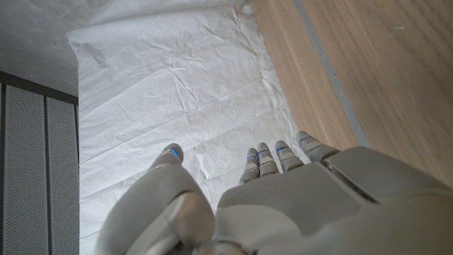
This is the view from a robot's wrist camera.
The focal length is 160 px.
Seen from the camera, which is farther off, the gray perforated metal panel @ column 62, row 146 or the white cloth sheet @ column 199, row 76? gray perforated metal panel
